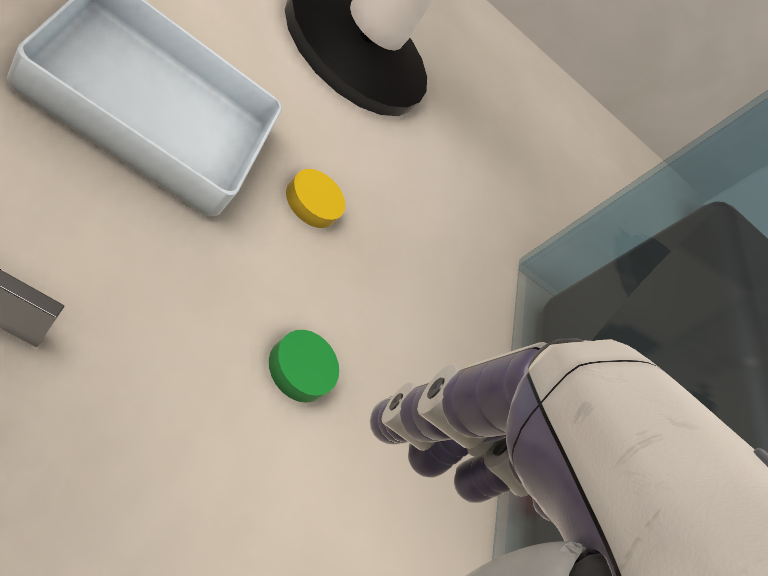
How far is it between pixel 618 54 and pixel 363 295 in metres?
1.646

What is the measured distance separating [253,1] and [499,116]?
1.165ft

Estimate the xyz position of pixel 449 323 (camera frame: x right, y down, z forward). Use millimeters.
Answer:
(61, 33, 658)

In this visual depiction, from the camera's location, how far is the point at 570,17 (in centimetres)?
191.6

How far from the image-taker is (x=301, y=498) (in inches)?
18.74

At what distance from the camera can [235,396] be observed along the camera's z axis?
0.482 metres

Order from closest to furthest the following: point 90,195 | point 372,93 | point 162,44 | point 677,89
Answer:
point 90,195
point 162,44
point 372,93
point 677,89

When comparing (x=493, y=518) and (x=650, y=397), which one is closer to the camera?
(x=650, y=397)

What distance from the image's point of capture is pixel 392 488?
0.527 m

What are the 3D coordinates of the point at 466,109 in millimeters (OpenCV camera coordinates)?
(101, -219, 874)

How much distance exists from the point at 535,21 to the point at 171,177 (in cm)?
166.6

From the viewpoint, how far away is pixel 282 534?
0.455 metres

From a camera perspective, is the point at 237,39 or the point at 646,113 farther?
the point at 646,113

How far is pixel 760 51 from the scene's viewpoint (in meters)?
1.884

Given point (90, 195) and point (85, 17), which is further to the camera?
point (85, 17)

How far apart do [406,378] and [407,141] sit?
0.943 feet

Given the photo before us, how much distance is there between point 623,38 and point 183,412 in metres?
1.832

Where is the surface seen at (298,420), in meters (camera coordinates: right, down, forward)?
(-0.061, 0.094, 0.504)

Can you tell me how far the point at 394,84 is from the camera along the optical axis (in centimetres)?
76.3

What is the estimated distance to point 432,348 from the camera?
62.7cm

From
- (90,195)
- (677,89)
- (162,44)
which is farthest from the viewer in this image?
(677,89)

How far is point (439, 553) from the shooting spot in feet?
1.721

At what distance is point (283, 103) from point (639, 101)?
1658mm
